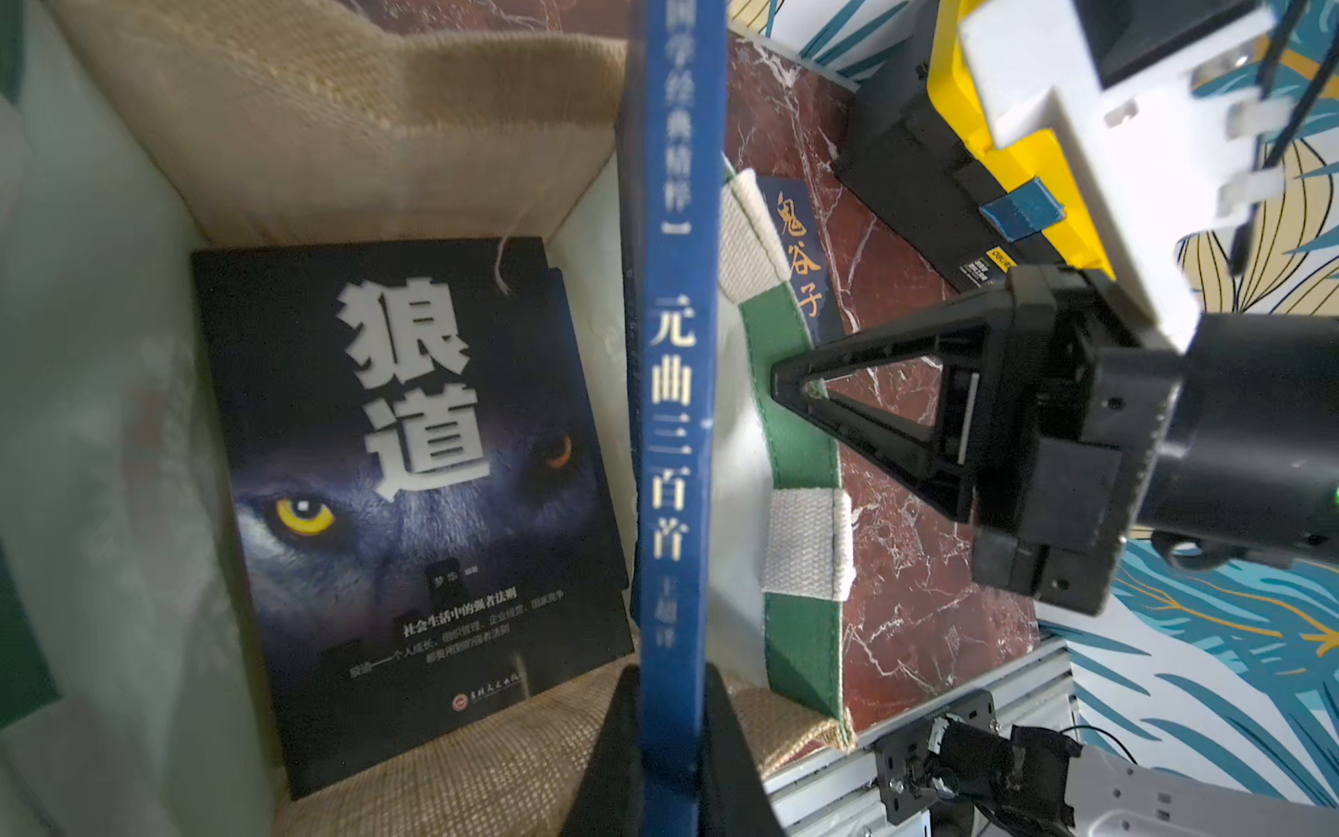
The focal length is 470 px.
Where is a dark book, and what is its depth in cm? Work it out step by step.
Location: (434, 556)
Opposite edges: (365, 244), (467, 722)
Size in pixels = sqrt((467 - 365)^2 + (722 - 244)^2) = 489 px
Real size: about 20.6 cm
Depth = focal length * real size / size in pixels = 470 * 20.6 / 489 = 19.8 cm
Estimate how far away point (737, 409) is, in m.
0.191
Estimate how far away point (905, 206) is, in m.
0.572
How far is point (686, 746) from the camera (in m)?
0.072
